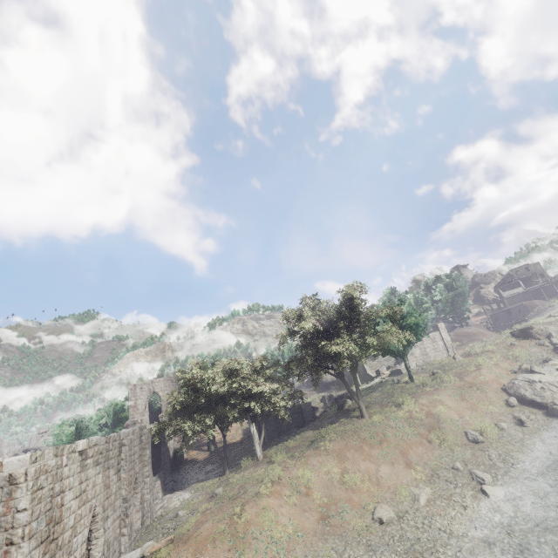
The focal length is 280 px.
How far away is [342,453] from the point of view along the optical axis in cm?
1961

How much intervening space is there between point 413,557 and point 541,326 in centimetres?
3223

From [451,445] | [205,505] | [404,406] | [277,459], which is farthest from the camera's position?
[404,406]

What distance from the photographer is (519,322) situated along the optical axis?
4728 centimetres

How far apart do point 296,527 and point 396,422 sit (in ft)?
38.7

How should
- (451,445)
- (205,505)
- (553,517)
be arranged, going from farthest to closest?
(451,445) → (205,505) → (553,517)

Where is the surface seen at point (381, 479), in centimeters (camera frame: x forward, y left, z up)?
(1806, -663, -1301)

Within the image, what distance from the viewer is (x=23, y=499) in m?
8.10

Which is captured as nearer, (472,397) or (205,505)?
(205,505)

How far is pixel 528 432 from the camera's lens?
68.9ft

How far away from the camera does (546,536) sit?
12.7m

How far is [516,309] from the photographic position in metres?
58.8

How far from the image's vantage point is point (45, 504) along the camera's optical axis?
8766 mm

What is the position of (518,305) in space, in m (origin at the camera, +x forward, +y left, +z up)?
(58.44, -50.13, -5.57)

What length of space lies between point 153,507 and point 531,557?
23434mm

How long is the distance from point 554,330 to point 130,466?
4340cm

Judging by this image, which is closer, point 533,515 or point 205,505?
point 533,515

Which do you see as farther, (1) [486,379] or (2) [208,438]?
(1) [486,379]

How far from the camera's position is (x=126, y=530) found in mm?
15242

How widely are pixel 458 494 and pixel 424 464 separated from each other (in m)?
2.77

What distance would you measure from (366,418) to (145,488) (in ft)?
59.0

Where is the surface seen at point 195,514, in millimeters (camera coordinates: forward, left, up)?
(16281, 4859, -13763)

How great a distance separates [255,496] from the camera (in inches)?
653
